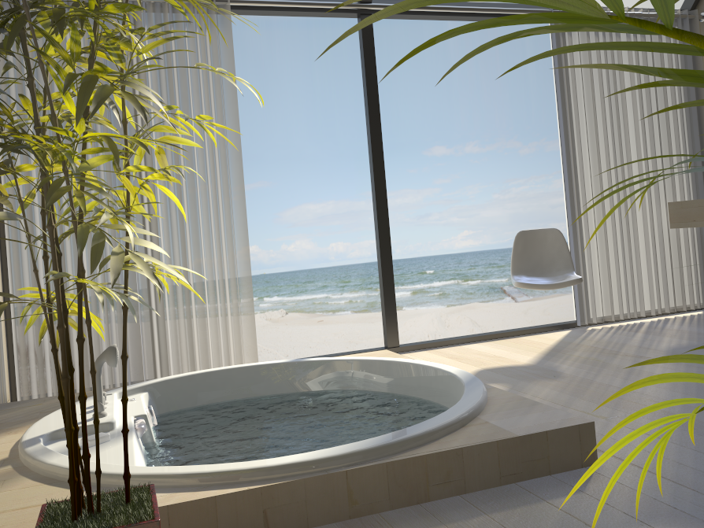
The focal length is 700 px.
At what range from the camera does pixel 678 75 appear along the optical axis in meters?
0.44

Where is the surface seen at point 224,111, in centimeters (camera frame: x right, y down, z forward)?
(-70, -84, 379)

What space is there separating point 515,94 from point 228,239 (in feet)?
40.2

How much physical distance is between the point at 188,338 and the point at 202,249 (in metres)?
0.48

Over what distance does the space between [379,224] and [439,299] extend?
35.7 feet

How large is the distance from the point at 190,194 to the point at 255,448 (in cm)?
171

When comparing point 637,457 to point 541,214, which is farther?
point 541,214

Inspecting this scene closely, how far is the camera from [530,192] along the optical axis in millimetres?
14824

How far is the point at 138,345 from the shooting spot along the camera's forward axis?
361 centimetres

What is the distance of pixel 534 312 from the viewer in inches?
587

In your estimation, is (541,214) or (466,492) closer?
(466,492)

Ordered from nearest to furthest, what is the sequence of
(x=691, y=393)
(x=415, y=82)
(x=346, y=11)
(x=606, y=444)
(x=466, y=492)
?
(x=466, y=492)
(x=606, y=444)
(x=691, y=393)
(x=346, y=11)
(x=415, y=82)

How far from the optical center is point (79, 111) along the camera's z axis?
1009 mm

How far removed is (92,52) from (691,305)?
4522 millimetres

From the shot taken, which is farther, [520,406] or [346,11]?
[346,11]

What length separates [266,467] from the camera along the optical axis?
1784 mm

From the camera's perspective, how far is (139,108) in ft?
3.27

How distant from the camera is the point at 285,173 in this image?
14.4 metres

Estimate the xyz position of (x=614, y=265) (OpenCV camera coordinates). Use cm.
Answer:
(172, 1, 457)

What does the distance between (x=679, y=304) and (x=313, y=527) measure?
3803 millimetres

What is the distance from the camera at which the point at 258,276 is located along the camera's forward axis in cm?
1429

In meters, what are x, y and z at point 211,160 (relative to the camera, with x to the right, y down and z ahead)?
(-0.76, -0.56, 3.75)

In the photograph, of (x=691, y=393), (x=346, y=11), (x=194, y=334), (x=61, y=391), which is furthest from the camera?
(x=346, y=11)
